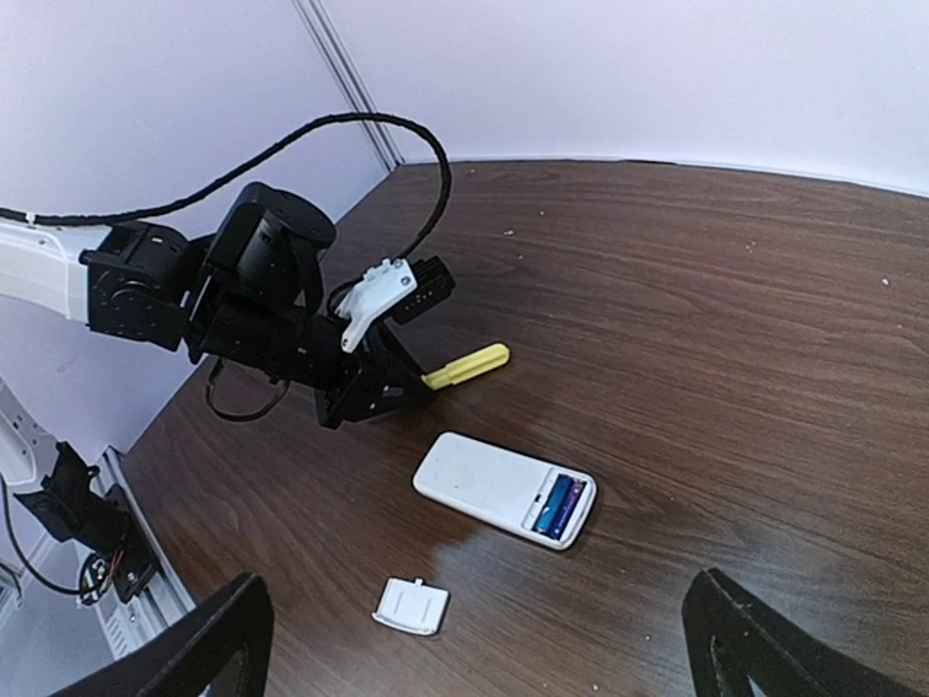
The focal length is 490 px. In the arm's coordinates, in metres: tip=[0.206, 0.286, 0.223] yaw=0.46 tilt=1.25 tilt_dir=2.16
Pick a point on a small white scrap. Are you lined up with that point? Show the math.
Small white scrap: at (411, 606)
Going straight down, the gripper lands at: (619, 687)
Offset right in the picture ≈ -0.135 m
Offset up in the picture ≈ 0.070 m
Picture right, in the arm's axes = (cos(yaw), sin(yaw)) = (cos(0.46), sin(0.46)) = (0.896, 0.444)
Picture up, in the arm's axes = (-sin(yaw), cos(yaw)) = (-0.444, 0.896)
Move = offset right · picture right + offset up · picture up = -0.135 · (0.896, 0.444) + 0.070 · (-0.444, 0.896) = (-0.152, 0.003) m
New position = tip + move = (0.206, 0.286) + (-0.152, 0.003) = (0.054, 0.289) m
Length of the move = √((-0.152)² + 0.003²) = 0.152 m
Lined up (within 0.02 m)? 0.152 ≥ 0.02, so no
